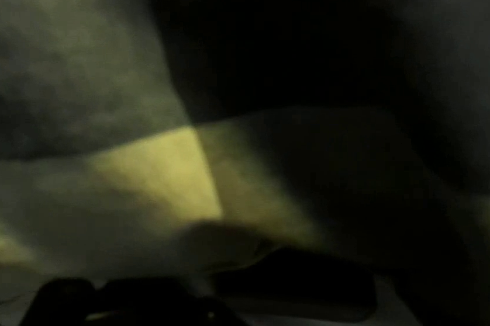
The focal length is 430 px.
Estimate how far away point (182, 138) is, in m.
0.066
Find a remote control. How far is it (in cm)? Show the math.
Position in the image: (303, 287)
Opposite edges: (211, 275), (375, 291)
Size in pixels = √((375 − 211)² + (291 − 275)²) = 165 px
Physical size ≈ 5.3 cm
Depth = focal length × physical size / size in pixels = 430 × 5.3 / 165 = 13.8 cm
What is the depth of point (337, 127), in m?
0.068
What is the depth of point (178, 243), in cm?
7.6
